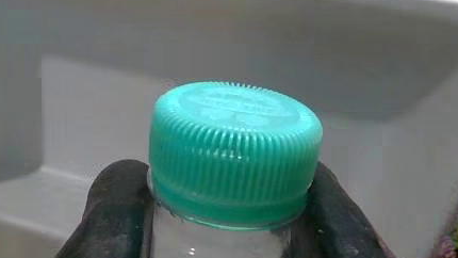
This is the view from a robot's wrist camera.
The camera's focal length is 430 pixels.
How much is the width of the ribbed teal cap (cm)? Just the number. 3.0
